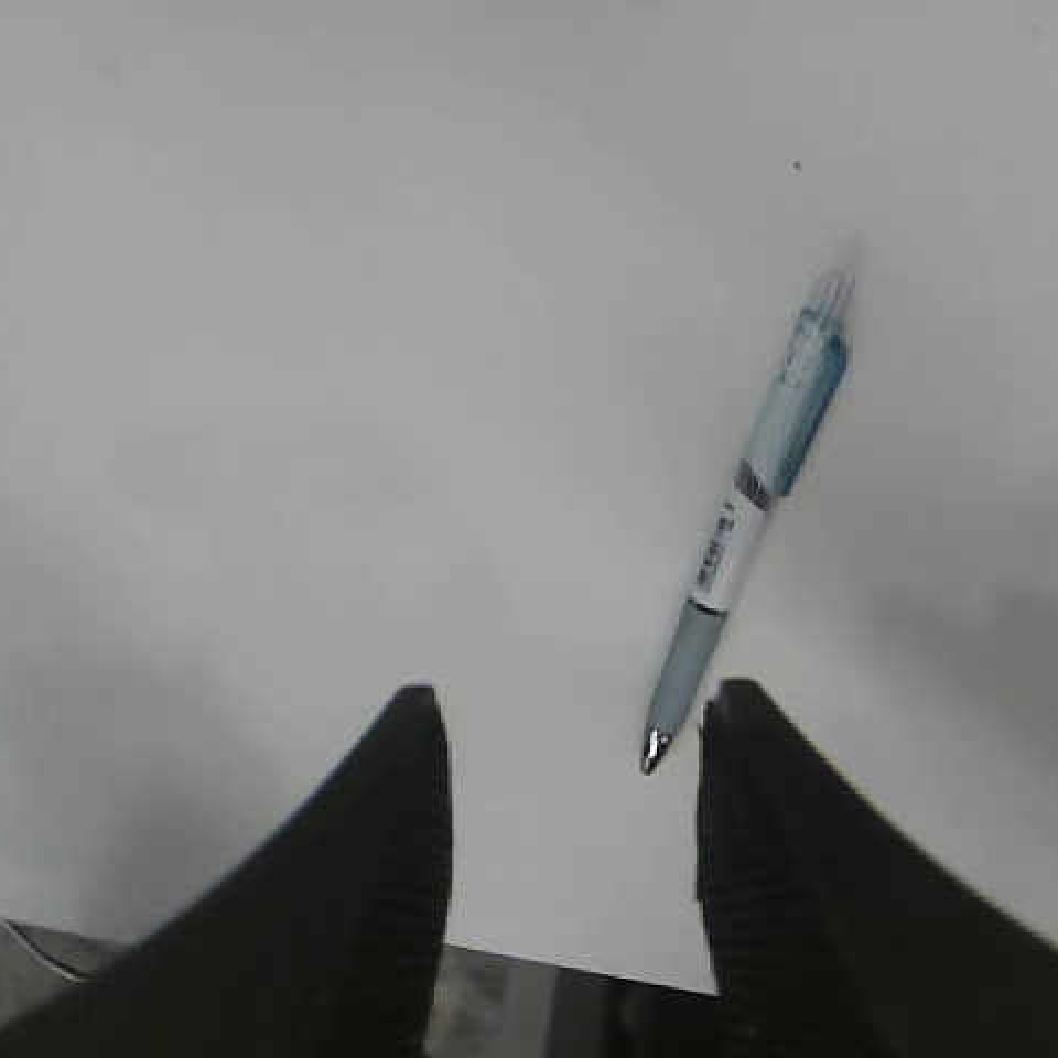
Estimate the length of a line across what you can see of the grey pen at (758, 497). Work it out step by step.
Real size ≈ 15.0 cm
Endpoints: (645, 773), (850, 275)
Apparent size = sqrt((850 - 645)^2 + (773 - 275)^2) = 539 px
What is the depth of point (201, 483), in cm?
34.0
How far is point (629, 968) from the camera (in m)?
0.341
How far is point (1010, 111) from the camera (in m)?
0.258
